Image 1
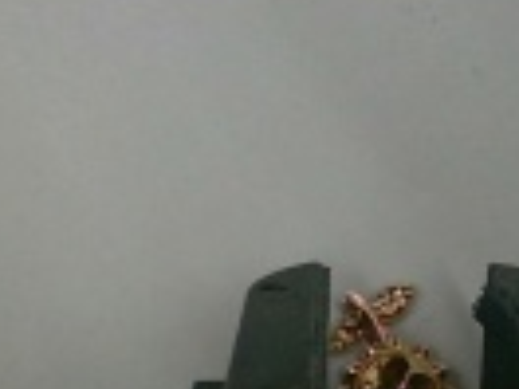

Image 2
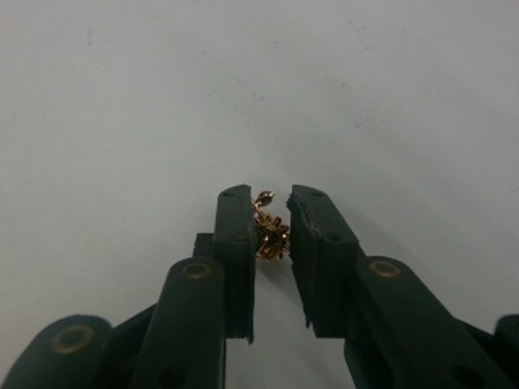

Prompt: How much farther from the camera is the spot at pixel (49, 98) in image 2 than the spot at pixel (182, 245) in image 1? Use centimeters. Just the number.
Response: 2.2

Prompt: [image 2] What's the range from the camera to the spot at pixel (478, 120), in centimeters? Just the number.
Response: 13.1

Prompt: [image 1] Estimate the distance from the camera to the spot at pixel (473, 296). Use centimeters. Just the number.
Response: 11.1

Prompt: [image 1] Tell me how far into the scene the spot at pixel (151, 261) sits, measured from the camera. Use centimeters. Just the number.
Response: 11.6

